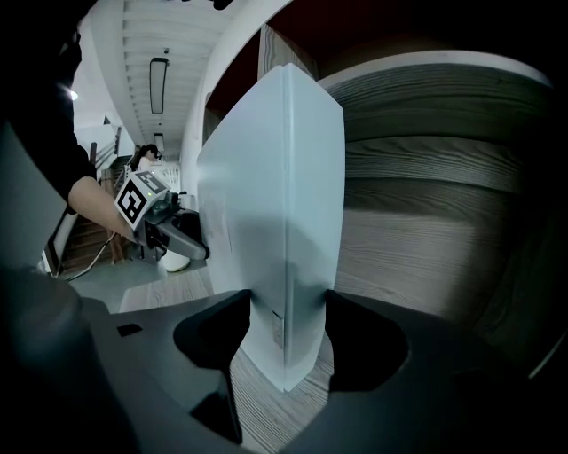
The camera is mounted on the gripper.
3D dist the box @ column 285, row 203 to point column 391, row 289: 23.1 centimetres
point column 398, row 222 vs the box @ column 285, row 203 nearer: the box @ column 285, row 203
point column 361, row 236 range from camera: 20.0 centimetres
